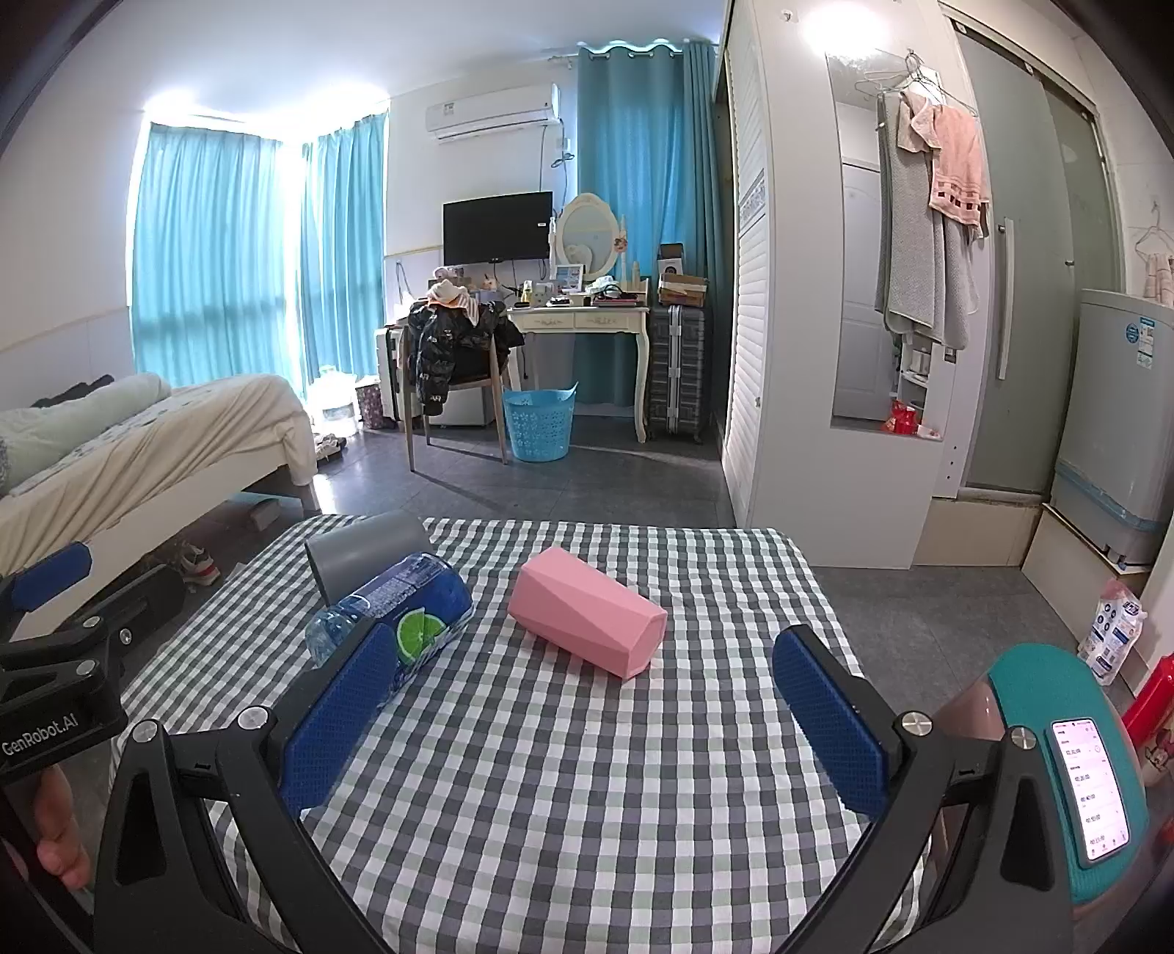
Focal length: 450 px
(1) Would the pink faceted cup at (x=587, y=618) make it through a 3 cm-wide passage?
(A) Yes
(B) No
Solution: B
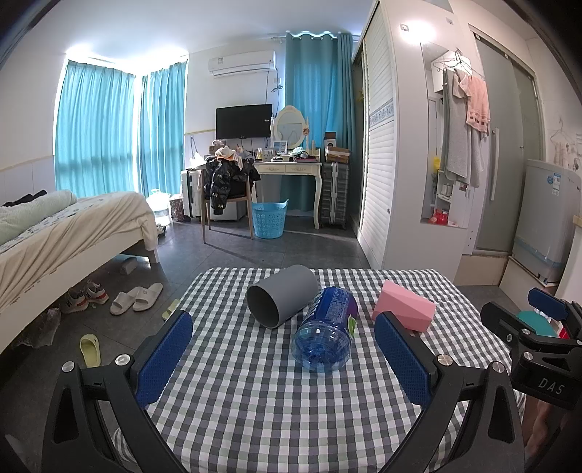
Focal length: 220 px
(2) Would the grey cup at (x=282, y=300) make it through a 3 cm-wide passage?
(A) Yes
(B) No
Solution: B
